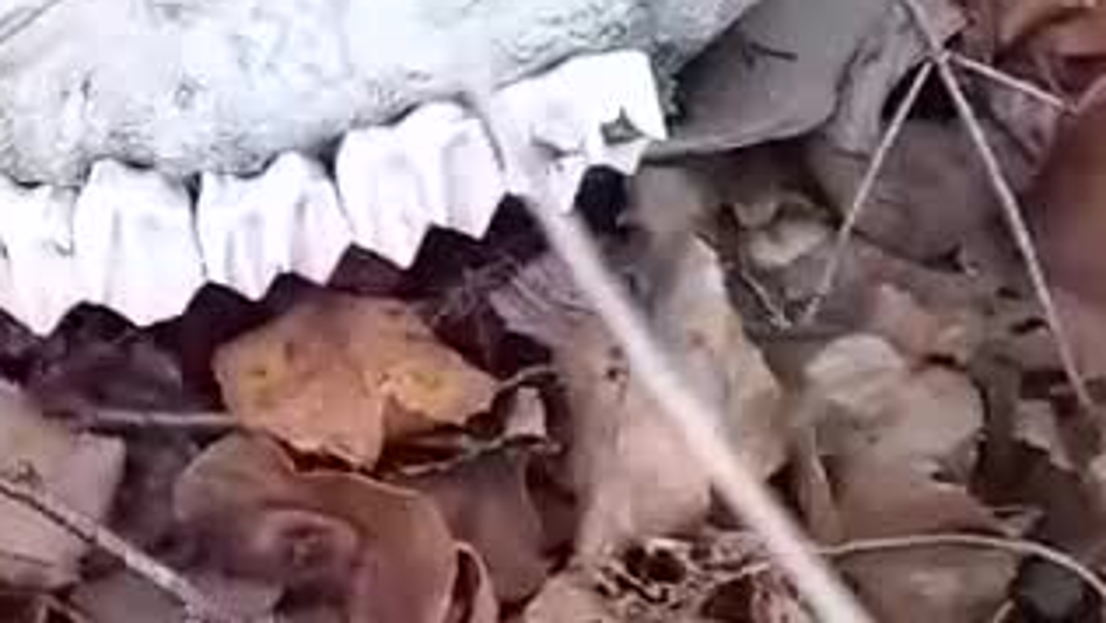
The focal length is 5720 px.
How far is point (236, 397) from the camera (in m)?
0.925
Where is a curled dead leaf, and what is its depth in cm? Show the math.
Location: (348, 376)
Opposite edges: (215, 372), (495, 386)
Size in pixels = sqrt((495 - 215)**2 + (386 - 372)**2) = 280 px
Real size ~ 4.5 cm
Distance = focal length * real size / size in pixels = 5720 * 4.5 / 280 = 91.9 cm
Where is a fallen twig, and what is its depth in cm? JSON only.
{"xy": [960, 99], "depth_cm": 95.8}
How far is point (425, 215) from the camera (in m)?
0.926
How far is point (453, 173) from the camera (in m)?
0.924
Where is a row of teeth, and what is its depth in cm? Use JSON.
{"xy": [267, 208], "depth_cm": 92.3}
